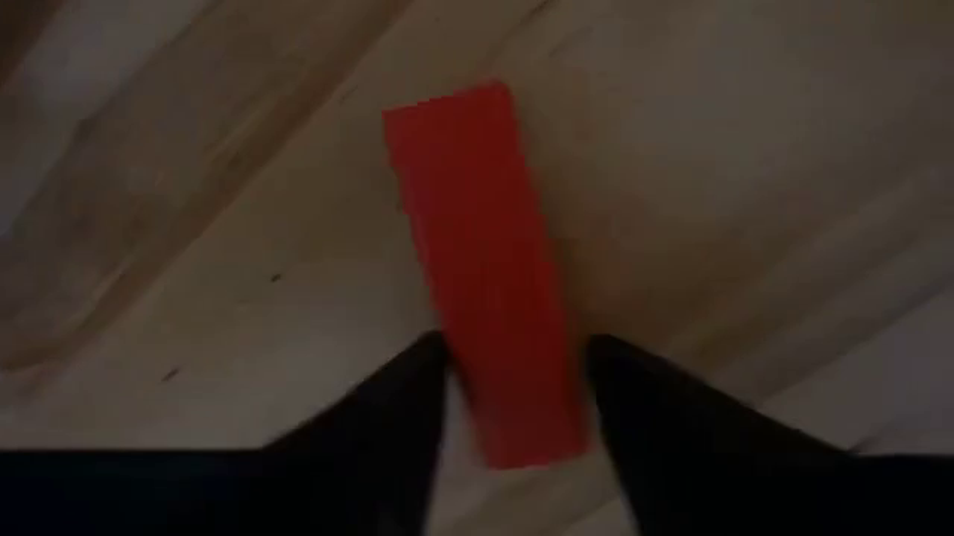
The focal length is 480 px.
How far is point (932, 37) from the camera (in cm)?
6.9
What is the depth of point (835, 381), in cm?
8.6
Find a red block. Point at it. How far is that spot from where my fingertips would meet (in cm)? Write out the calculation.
Where the fingertips would meet: pixel (525, 356), depth ≈ 11.0 cm
Red block: pixel (485, 283), depth ≈ 8.1 cm
Forward = object depth - fingertip depth = 8.1 - 11.0 = -2.9 cm
Right of the fingertips ≈ -0.9 cm
Down from the fingertips ≈ -1.7 cm
Straight-line distance = sqrt(forward^2 + right^2 + down^2) = sqrt((-2.9)^2 + (-0.9)^2 + (-1.7)^2) = 3.5 cm
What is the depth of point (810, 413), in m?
0.088
